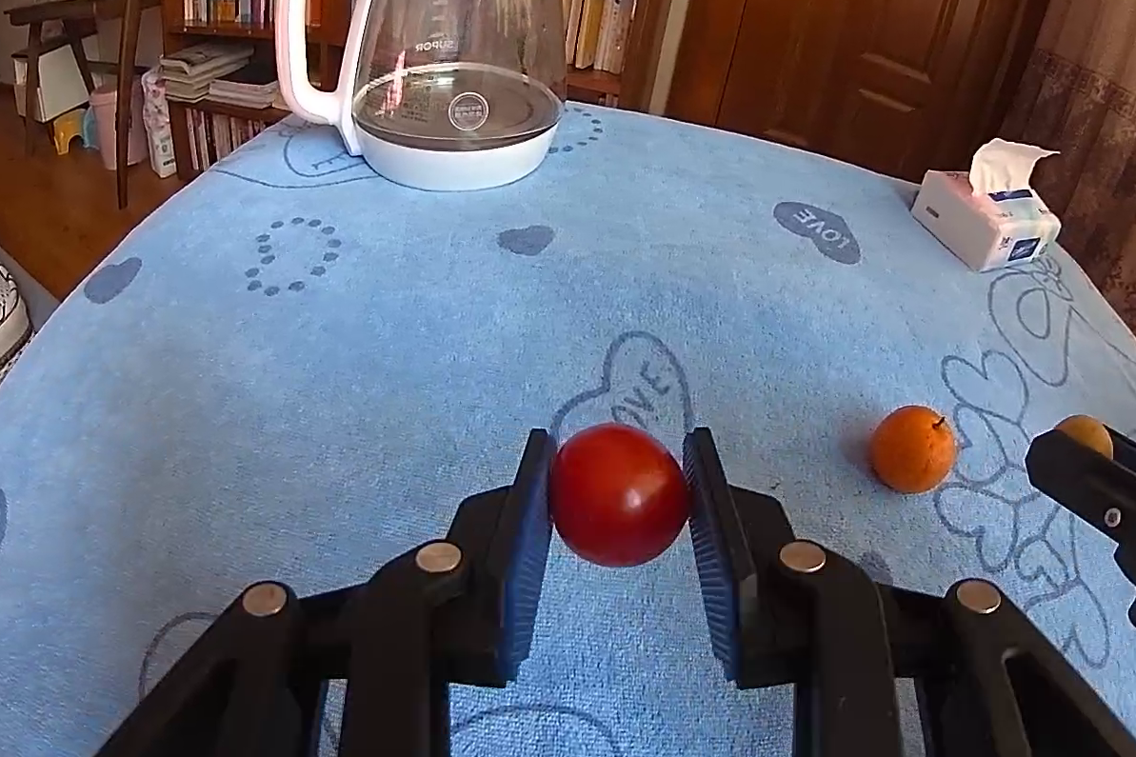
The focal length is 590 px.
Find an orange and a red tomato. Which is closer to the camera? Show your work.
Orange: at (913, 448), depth: about 22.0 cm
Red tomato: at (617, 490), depth: about 10.2 cm
Compare the depths: 10.2 < 22.0
Closer to the camera: red tomato
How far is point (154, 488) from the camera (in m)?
0.156
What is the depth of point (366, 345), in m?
0.240
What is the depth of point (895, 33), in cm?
115.7
